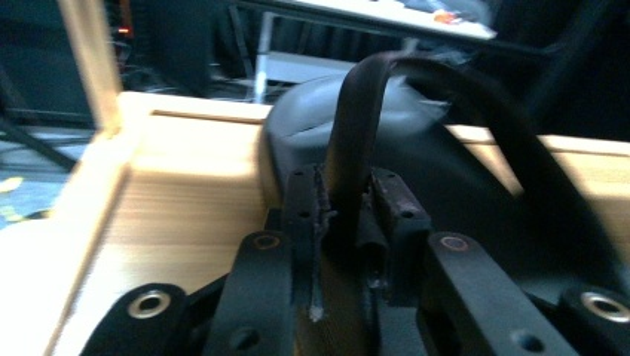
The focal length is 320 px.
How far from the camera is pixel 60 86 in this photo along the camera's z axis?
132.1 cm

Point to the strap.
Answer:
(357, 117)

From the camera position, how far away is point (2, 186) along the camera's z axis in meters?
1.029

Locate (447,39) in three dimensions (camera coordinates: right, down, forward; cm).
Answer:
(47.4, -49.6, 114.4)

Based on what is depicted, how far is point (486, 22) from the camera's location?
1238 millimetres

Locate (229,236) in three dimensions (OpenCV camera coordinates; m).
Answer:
(-0.038, 0.026, 0.142)

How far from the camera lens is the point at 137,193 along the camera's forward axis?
149mm

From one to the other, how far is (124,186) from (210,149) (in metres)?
0.050

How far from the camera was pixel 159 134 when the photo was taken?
0.615 ft

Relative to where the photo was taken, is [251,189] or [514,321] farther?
[251,189]

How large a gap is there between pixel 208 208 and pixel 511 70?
1.414 meters

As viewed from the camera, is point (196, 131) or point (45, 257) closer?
point (45, 257)

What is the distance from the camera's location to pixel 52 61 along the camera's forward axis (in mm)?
1266

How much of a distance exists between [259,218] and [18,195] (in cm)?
126.0

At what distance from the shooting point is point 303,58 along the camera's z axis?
1.660 meters

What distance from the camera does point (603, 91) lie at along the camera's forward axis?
40.89 inches

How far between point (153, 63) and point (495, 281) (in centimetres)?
201.2

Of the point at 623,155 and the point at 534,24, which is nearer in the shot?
the point at 623,155
